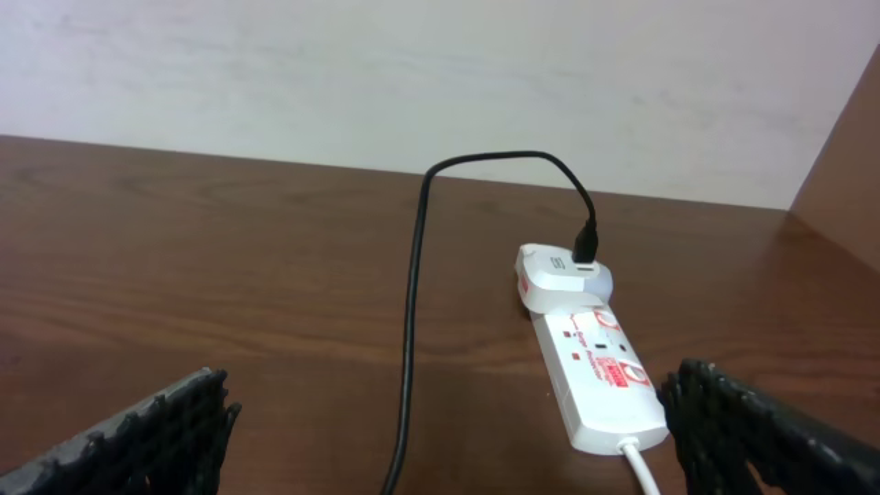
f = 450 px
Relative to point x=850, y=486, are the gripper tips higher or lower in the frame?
higher
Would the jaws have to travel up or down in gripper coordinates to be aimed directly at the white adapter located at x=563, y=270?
down
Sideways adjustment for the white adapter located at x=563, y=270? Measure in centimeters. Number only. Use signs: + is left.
-9
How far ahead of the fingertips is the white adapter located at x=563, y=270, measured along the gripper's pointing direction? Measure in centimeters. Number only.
23
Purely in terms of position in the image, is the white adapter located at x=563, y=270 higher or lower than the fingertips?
higher
